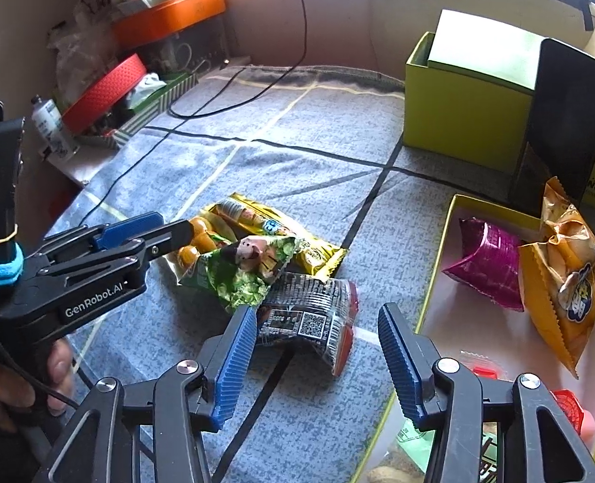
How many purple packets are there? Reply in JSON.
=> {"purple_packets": 1}
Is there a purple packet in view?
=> Yes, there is one.
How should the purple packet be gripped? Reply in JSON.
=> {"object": "purple packet", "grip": "gentle pinch", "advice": "Close the jaws slowly so the wrapper and its contents aren't crushed."}
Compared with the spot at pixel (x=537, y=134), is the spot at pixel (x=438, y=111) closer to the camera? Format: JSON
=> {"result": false}
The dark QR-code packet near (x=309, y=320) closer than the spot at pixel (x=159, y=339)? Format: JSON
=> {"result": true}
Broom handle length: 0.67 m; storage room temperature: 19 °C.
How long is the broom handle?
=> 0.67 m
